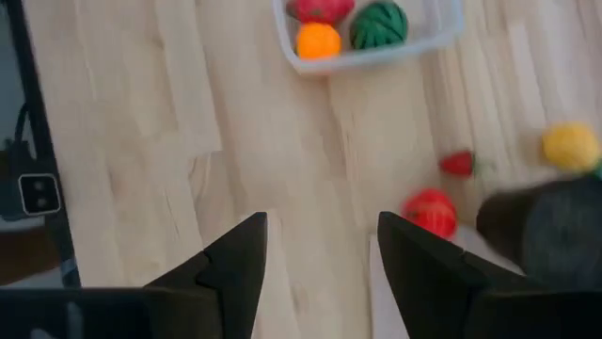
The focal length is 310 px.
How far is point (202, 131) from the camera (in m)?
0.362
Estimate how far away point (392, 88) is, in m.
0.369
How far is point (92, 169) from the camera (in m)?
0.357
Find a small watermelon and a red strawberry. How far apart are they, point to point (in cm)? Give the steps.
Small watermelon: at (379, 24), depth ≈ 31.0 cm
Red strawberry: at (456, 165), depth ≈ 35.1 cm
Gap across the image ≈ 17.4 cm
Depth gap = 35.1 - 31.0 = 4.1 cm
Total distance = sqrt(gap across the image^2 + depth gap^2) = sqrt(17.4^2 + 4.1^2) = 17.9 cm
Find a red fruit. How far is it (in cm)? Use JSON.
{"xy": [429, 210], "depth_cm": 32.2}
